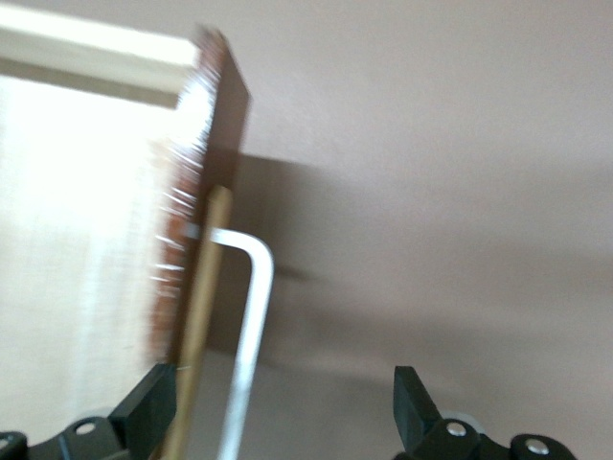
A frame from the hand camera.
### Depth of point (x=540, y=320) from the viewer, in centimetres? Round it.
32 cm

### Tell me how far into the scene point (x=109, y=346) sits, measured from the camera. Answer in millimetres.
223 mm

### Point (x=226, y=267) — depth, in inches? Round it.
13 in

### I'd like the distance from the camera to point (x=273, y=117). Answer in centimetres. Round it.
33 cm

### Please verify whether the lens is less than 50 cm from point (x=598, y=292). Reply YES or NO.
YES

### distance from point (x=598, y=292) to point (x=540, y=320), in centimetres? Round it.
5 cm

